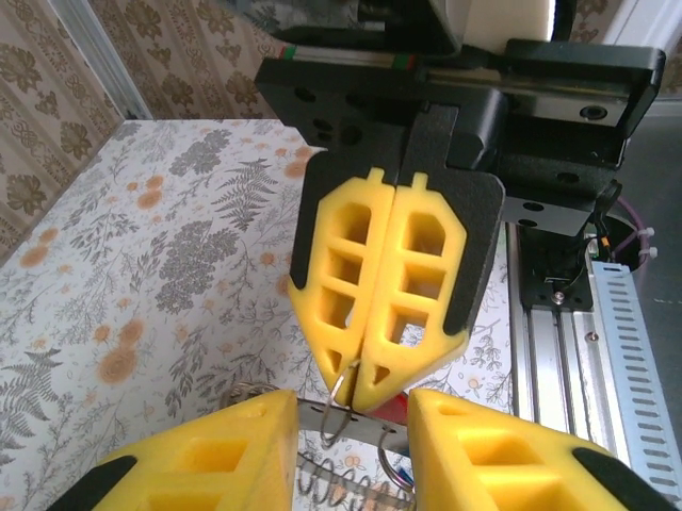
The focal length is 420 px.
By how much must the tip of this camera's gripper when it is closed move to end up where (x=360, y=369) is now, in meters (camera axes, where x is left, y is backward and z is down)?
(-0.003, -0.018, -0.004)

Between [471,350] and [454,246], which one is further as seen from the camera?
[471,350]

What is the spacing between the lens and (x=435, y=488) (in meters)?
0.069

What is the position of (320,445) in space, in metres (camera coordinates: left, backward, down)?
(0.023, -0.390, 0.179)

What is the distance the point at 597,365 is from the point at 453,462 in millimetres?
421

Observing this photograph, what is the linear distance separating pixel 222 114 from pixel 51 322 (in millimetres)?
509

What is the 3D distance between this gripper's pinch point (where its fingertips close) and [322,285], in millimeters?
34

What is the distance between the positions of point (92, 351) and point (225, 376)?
0.587ft

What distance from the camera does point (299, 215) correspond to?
0.116 metres

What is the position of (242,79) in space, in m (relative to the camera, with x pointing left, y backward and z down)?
(0.191, -0.772, -0.331)

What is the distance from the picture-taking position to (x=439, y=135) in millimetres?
100

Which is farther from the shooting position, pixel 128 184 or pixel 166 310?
pixel 128 184

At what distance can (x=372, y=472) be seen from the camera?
374 mm

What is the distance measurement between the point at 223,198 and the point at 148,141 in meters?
0.252

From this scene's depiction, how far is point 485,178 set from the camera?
96 millimetres

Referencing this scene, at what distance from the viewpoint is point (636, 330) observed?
1.383ft

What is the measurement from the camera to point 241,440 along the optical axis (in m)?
0.070

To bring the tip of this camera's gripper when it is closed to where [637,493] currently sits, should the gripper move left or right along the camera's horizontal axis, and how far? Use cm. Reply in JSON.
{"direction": "right", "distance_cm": 3.7}

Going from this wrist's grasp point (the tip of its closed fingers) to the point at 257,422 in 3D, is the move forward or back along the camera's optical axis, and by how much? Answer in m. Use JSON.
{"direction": "back", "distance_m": 0.019}

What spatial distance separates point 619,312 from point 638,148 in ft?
0.938

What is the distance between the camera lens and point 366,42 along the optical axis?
0.109 m

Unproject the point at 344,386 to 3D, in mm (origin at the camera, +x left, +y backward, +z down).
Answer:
(0, -114, 36)

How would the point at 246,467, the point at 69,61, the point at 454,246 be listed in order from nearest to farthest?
the point at 246,467
the point at 454,246
the point at 69,61

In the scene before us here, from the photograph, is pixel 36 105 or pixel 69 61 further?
pixel 69 61

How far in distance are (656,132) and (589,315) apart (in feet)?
1.142

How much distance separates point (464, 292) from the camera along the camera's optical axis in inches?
3.91

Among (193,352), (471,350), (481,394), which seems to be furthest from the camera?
(193,352)
